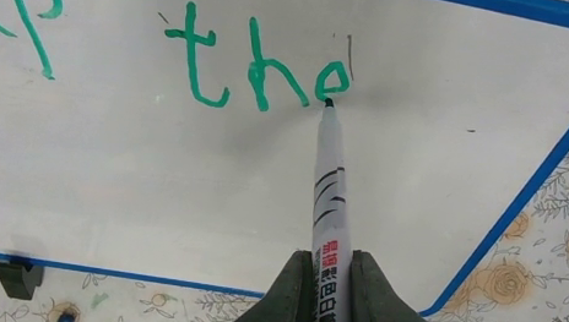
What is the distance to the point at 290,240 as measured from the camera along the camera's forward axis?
0.872 feet

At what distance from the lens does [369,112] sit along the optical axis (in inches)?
7.46

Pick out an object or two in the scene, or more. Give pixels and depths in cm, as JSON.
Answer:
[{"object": "grey marker", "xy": [328, 194], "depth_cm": 14.7}]

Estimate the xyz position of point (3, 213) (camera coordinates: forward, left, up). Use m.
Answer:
(0.268, 0.135, -0.026)

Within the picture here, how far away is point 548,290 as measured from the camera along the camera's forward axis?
0.33 meters

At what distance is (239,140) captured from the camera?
0.21 metres

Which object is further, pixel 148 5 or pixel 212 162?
pixel 212 162

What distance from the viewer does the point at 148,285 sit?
0.33 m

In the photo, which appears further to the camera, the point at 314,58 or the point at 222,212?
the point at 222,212

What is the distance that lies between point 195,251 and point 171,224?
0.090ft

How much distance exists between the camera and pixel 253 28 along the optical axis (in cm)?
16.8

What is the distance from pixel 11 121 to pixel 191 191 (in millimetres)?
74

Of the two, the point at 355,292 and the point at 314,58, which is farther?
the point at 314,58

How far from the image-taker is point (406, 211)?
0.24 meters

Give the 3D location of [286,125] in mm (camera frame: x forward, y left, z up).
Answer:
(200, -1, 13)

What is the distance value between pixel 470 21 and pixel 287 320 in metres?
0.11

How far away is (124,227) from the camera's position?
26.9 cm

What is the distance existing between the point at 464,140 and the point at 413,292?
0.13 meters
